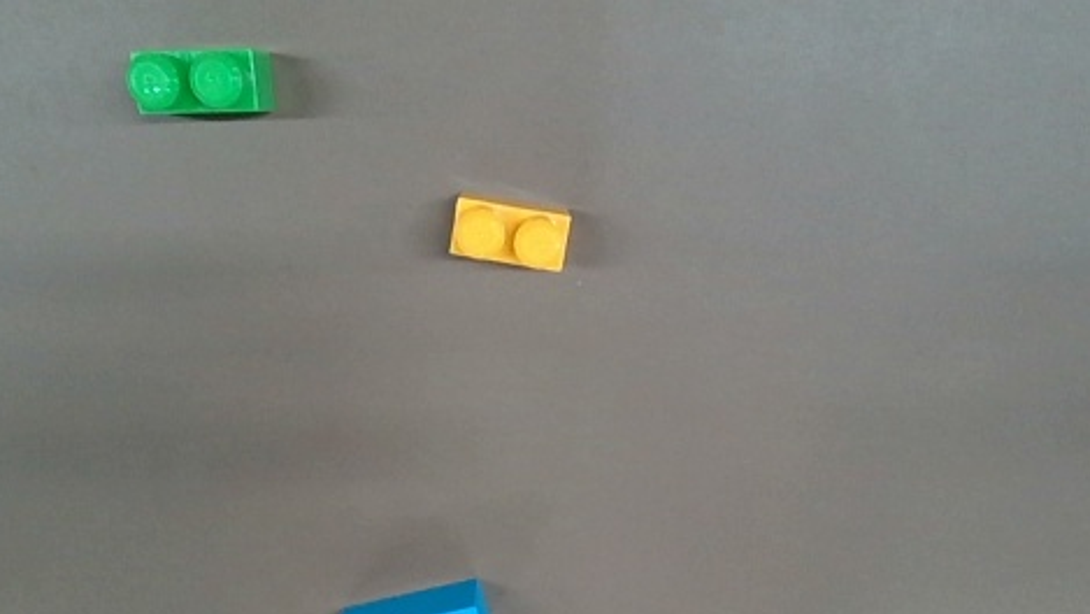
In image pixel coordinates, with x growing rightward, does the yellow block at [526, 236] have a larger x value than the green two-stud brick at [173, 80]?
A: yes B: no
A
Suppose the yellow block at [526, 236] and the green two-stud brick at [173, 80] trade spots. Would the yellow block at [526, 236] then be the one farther right in the image?
A: no B: yes
A
If you rotated this photo by 180 degrees, would the yellow block at [526, 236] be the higher of the two, compared with the green two-stud brick at [173, 80]?
A: no B: yes
B
